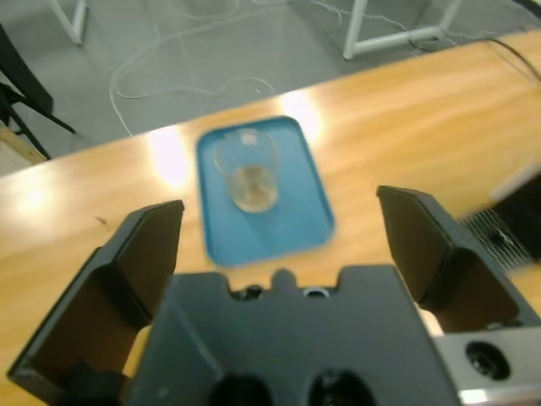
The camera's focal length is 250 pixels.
Query: Tell me if the spot at column 236, row 253 is beyond 20 cm from the camera. Return a boolean.
Result: True
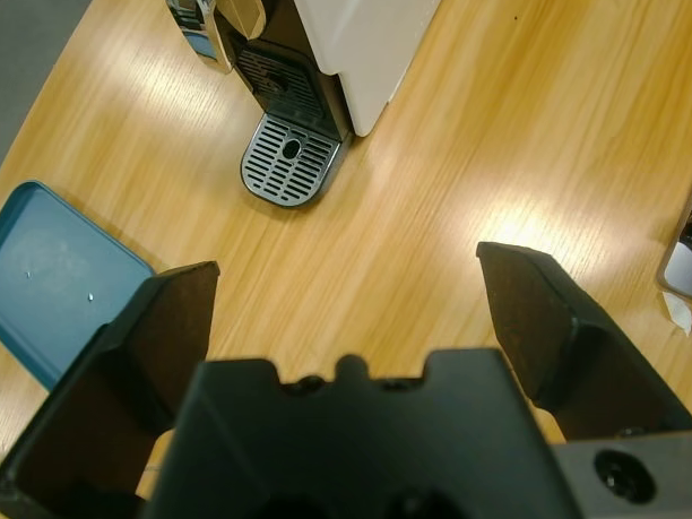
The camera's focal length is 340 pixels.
Query: Tell me if the spot at column 340, row 232 is beyond 10 cm from the camera. Return a boolean.
Result: True
